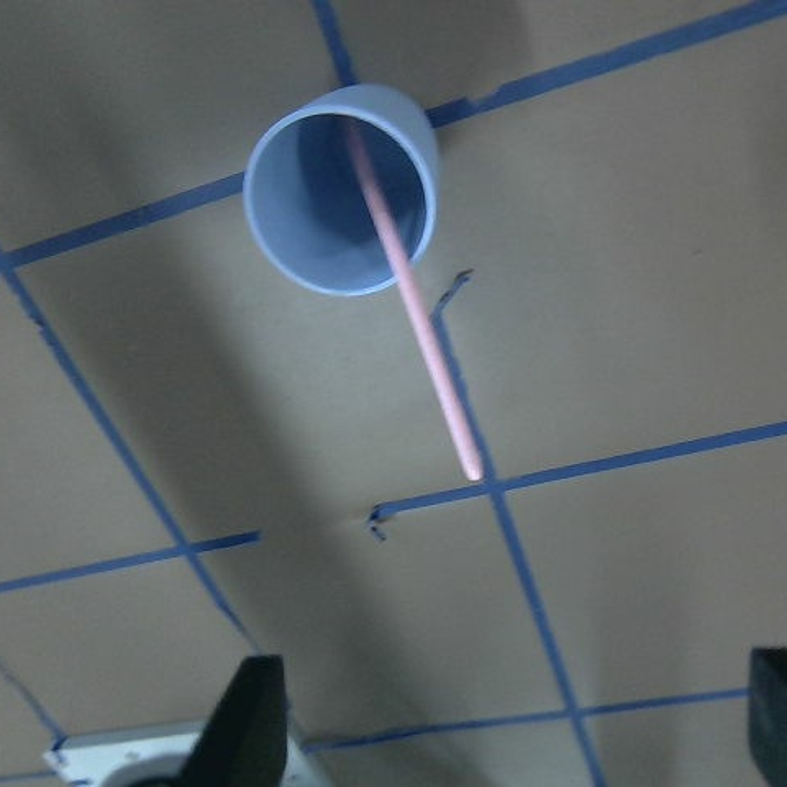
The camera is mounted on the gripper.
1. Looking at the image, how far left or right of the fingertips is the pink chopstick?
Left 1.5in
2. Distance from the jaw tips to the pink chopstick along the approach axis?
7.2in
